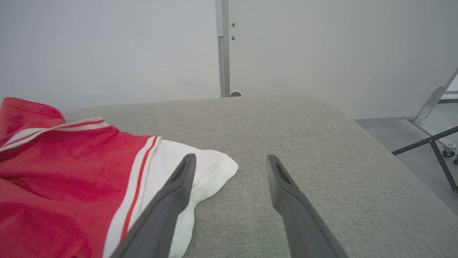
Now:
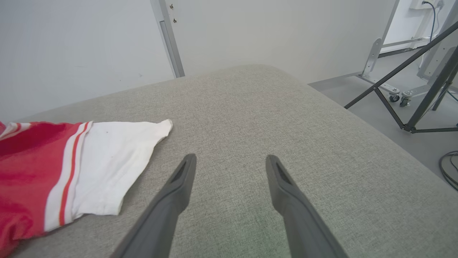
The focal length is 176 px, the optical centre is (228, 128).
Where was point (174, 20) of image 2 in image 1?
[233, 38]
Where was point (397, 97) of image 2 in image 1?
[452, 153]
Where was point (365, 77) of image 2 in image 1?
[417, 123]
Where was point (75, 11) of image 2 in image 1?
[145, 17]
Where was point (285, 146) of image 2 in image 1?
[353, 215]
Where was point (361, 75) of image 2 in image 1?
[413, 120]
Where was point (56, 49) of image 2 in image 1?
[120, 49]
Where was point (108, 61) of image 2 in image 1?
[163, 67]
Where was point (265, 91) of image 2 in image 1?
[325, 135]
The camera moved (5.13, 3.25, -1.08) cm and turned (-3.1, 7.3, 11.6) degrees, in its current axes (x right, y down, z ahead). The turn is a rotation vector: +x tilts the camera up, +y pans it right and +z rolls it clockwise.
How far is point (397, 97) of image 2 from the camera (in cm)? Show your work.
Same point in image 1: (452, 153)
Lens distortion: too large to triangulate
Estimated depth ≈ 84.9 cm
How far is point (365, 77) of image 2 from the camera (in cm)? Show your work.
Same point in image 1: (417, 123)
Lens distortion: too large to triangulate
Estimated depth ≈ 92.4 cm
